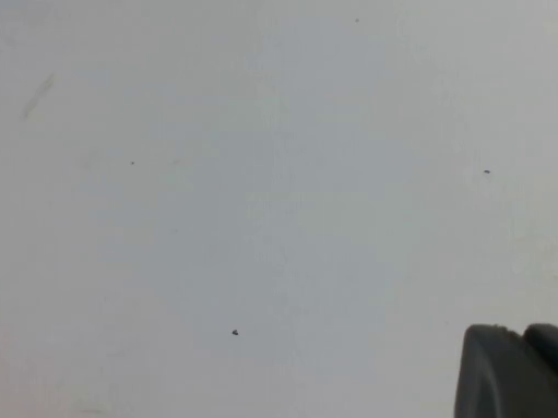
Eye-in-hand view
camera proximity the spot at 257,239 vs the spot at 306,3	spot at 257,239
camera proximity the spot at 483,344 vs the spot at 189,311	spot at 483,344
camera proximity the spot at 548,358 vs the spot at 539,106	spot at 548,358
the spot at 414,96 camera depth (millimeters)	440
